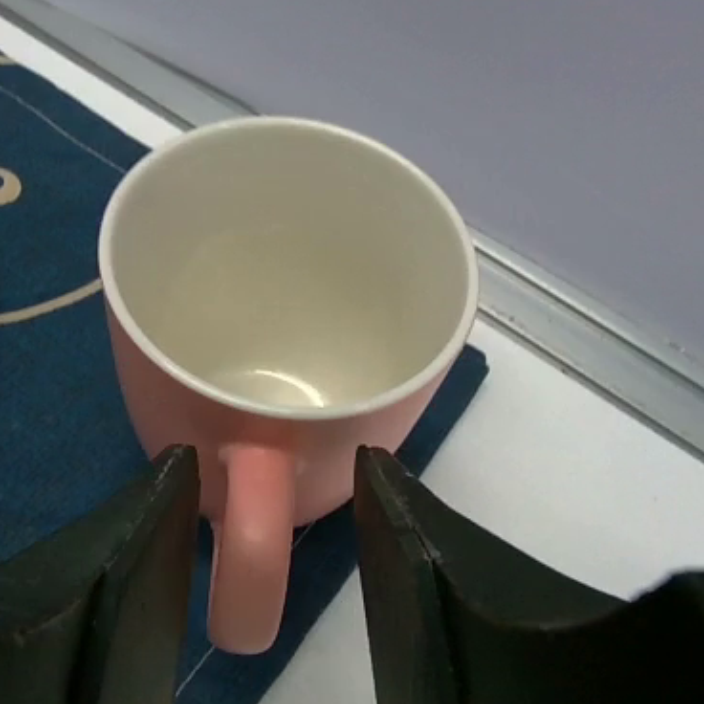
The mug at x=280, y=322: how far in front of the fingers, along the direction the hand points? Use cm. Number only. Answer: 7
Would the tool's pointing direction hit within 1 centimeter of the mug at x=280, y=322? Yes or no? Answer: No
